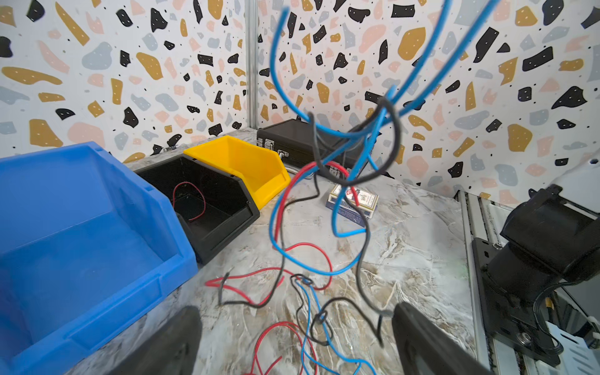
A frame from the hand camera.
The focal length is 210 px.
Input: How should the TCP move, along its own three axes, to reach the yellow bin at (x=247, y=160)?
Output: left 0.110 m, down 0.060 m, forward 0.387 m
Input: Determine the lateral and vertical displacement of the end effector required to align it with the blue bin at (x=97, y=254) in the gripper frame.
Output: left 0.275 m, down 0.111 m
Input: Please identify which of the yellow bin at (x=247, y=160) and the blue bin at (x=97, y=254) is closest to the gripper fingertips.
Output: the blue bin
